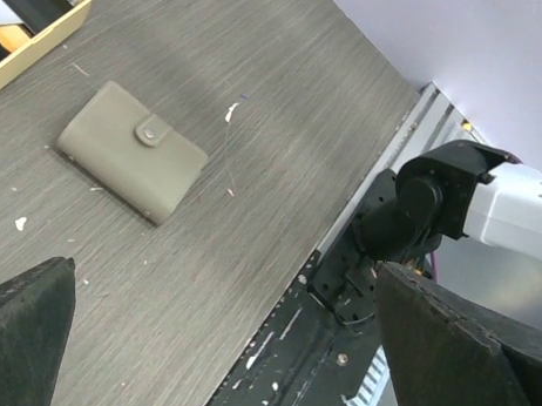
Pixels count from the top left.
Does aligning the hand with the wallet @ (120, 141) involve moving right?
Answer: No
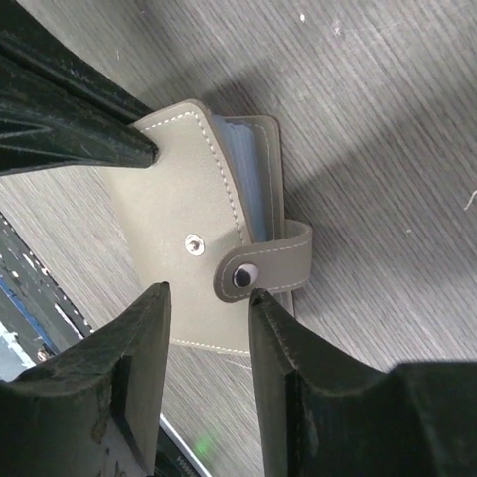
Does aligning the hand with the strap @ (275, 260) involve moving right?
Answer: Yes
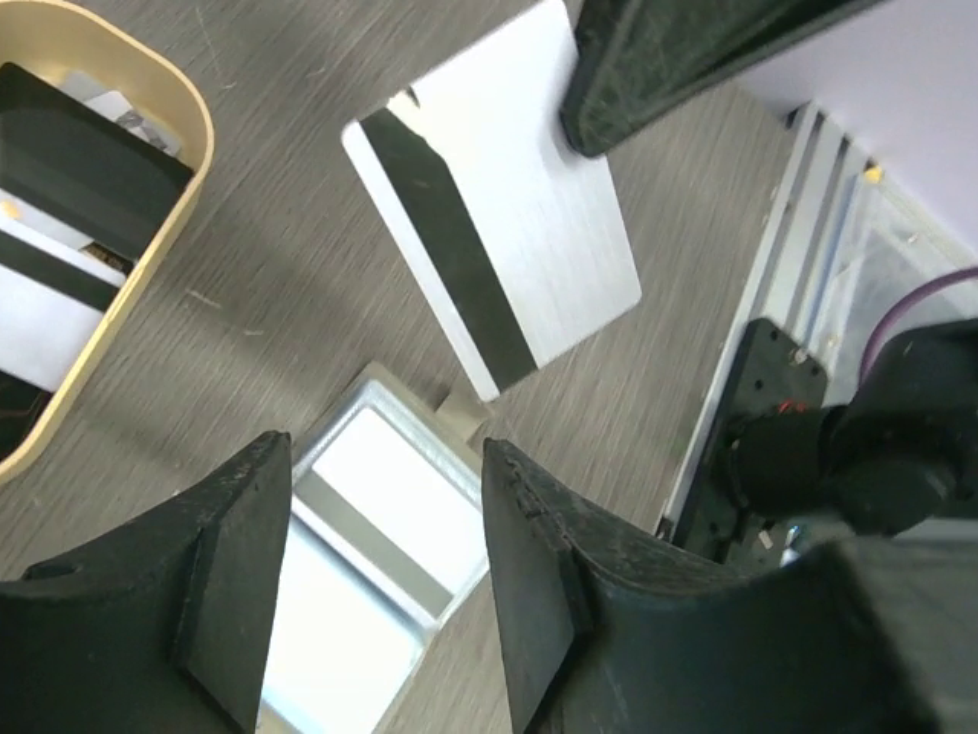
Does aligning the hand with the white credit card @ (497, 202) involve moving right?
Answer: Yes
